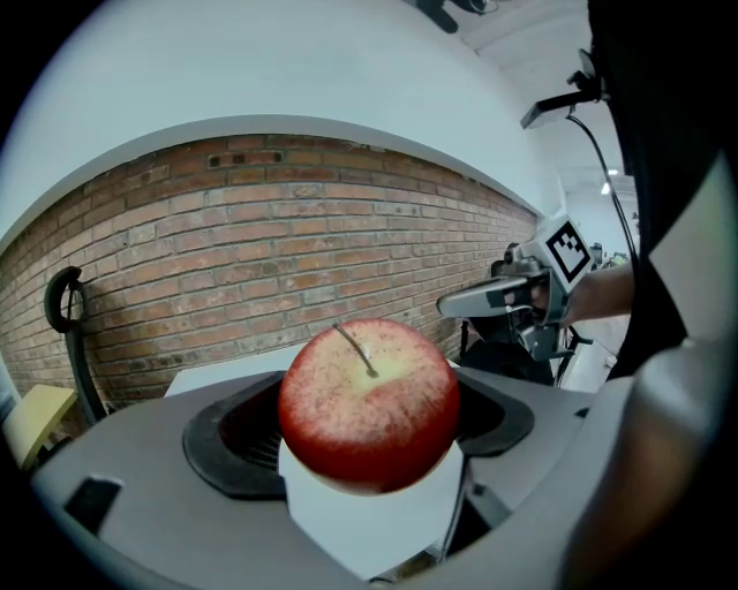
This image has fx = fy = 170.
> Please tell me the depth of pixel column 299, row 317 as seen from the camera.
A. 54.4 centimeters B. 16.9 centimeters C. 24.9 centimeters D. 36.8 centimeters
A.
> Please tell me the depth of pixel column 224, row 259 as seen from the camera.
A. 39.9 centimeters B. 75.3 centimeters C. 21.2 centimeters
A.
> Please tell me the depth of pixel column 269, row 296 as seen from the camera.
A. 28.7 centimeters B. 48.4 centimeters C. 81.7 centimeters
B.
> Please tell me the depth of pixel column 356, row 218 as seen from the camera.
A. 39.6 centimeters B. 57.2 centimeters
B.
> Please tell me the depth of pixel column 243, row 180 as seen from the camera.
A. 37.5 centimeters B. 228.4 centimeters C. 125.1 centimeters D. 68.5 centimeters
A.
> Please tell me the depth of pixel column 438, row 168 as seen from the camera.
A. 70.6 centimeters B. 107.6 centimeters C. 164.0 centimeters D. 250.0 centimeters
A.
